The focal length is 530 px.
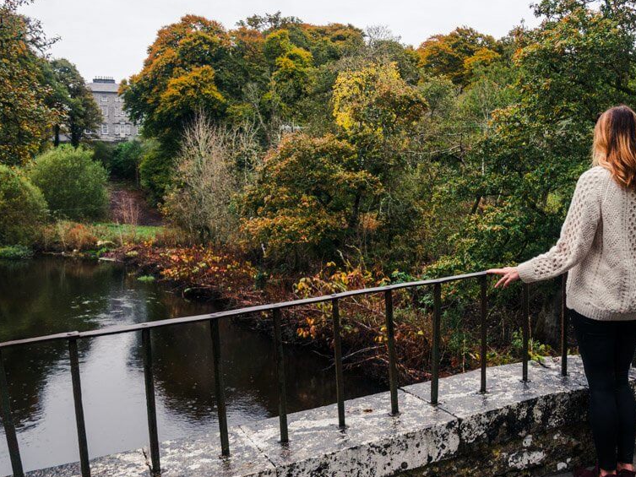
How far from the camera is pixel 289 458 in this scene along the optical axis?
221 centimetres

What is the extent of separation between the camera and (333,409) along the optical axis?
266cm

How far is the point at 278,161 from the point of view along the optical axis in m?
13.0

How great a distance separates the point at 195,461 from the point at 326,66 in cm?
2510

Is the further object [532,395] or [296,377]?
[296,377]

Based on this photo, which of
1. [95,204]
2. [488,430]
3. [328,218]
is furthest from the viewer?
[95,204]

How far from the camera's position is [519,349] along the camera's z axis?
8.33 meters

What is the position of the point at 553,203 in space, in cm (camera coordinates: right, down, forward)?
(394, -58, 870)

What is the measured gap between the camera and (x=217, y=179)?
19.5 metres

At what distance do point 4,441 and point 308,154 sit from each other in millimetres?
7929

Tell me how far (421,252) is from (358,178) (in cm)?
223

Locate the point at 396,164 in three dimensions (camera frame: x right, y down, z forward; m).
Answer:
(1.83, -1.73, 12.29)

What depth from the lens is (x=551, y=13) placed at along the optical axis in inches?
327

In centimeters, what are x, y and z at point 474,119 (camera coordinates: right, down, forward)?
(459, -349, 1538)

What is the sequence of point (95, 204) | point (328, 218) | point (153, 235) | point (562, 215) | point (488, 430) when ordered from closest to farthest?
point (488, 430)
point (562, 215)
point (328, 218)
point (153, 235)
point (95, 204)

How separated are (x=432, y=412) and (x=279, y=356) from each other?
0.80 meters

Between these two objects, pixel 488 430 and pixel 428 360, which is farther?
pixel 428 360

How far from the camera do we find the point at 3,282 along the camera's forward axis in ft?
65.7

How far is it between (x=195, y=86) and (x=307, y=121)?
12023mm

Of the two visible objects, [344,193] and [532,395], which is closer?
[532,395]

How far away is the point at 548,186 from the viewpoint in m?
7.73

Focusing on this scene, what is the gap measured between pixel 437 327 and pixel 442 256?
827 cm

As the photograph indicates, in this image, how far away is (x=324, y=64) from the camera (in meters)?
26.4
